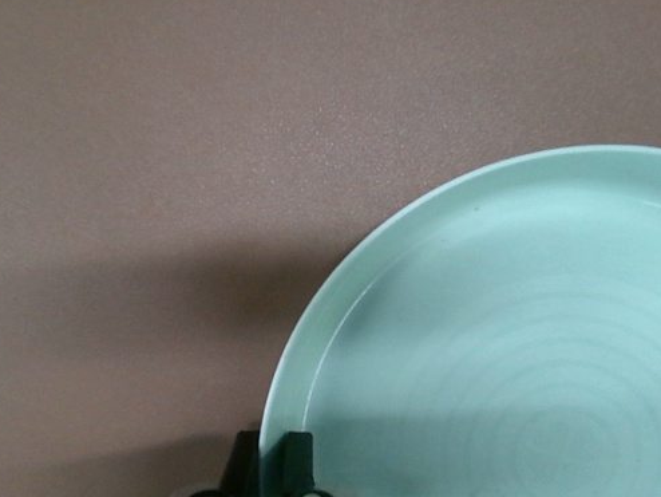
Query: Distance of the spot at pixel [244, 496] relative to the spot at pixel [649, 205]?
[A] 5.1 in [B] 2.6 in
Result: [A]
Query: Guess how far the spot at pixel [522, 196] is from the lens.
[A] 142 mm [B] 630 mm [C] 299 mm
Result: [A]
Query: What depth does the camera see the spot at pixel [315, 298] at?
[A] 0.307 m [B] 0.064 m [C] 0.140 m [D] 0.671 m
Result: [C]
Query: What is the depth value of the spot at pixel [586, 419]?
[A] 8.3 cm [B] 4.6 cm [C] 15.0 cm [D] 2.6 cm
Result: [C]
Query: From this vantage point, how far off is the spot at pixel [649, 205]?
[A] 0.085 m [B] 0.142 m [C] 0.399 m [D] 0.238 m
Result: [B]
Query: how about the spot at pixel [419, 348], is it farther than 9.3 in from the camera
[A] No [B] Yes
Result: [A]
